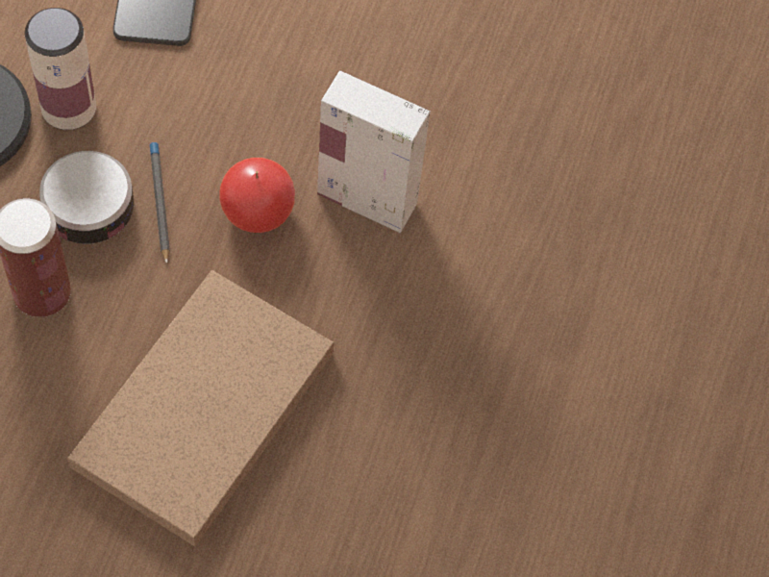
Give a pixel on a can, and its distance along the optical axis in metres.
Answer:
(87,196), 1.639 metres

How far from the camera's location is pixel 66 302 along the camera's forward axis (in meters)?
1.62

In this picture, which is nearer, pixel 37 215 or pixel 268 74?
pixel 37 215

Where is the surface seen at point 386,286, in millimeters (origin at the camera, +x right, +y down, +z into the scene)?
(2, -2, 1653)

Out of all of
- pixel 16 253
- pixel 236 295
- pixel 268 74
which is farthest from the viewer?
pixel 268 74

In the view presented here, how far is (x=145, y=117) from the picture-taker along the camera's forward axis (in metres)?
1.72

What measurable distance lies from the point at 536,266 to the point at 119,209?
0.39 meters

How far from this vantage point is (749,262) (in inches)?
66.35

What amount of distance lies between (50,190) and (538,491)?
52.6 cm

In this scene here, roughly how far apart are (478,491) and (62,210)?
0.46 meters

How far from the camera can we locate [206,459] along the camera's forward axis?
1.54m

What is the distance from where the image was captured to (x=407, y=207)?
5.414ft

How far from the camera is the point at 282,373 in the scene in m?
1.58

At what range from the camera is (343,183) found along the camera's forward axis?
5.411 ft

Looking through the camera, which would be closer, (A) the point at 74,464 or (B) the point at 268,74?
(A) the point at 74,464

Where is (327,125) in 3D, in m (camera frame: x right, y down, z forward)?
(-0.051, -0.145, 1.575)

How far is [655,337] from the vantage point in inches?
64.74

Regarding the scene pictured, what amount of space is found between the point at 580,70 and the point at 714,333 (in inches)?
12.13
